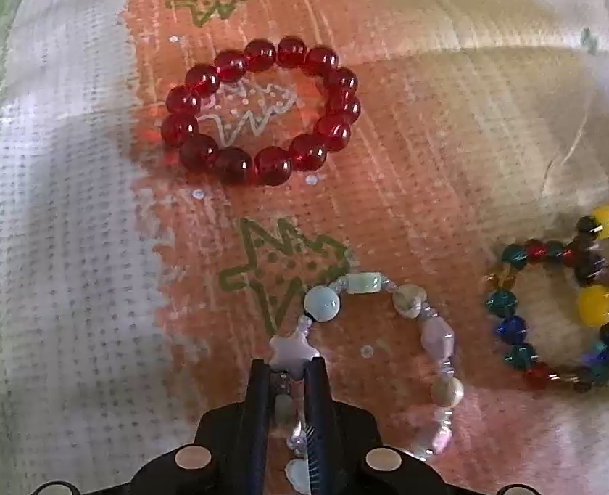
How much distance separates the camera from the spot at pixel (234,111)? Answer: 15.8 centimetres
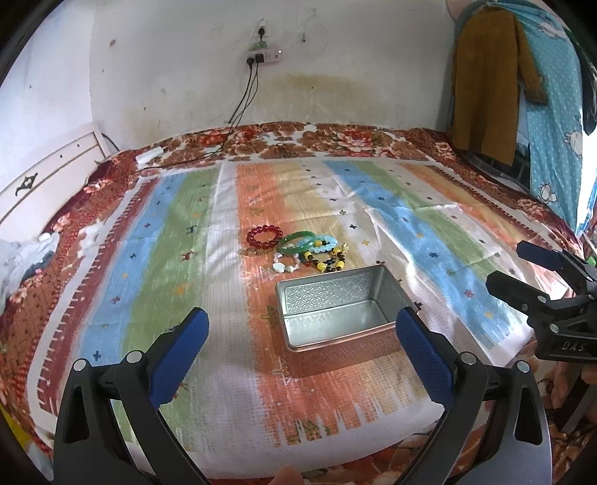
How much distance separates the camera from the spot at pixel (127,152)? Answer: 82.0 centimetres
